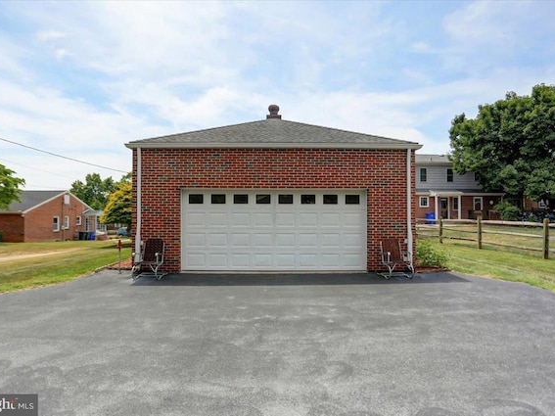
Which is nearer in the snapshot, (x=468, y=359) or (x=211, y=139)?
(x=468, y=359)

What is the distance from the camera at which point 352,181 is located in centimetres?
847

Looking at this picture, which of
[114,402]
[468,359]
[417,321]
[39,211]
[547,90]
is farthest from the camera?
[39,211]

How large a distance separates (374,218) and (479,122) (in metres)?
23.3

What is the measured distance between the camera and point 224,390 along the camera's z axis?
3061 millimetres

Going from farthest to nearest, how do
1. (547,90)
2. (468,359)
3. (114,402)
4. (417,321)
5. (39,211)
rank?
(39,211) → (547,90) → (417,321) → (468,359) → (114,402)

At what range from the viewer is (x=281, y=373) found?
3.34 meters

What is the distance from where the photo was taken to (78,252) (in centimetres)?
1859

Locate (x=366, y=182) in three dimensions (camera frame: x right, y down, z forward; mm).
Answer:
(2434, -695, 8482)

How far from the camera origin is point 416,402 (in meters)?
2.79

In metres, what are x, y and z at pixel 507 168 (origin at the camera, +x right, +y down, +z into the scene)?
(17.70, -3.01, 23.69)

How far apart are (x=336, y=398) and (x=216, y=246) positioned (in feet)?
20.3

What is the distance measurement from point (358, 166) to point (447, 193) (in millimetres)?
22993

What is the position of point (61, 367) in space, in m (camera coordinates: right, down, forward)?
(-2.41, 1.78, 3.54)

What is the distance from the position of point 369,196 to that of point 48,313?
7.43m

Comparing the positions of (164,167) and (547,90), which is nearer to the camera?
(164,167)

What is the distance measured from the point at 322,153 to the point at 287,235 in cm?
244

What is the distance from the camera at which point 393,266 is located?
317 inches

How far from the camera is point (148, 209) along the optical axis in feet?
28.1

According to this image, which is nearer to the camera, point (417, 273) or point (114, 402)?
point (114, 402)

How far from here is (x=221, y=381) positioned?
3216 millimetres

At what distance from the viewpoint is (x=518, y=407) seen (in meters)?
2.70

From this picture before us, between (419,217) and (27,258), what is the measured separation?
28169 mm
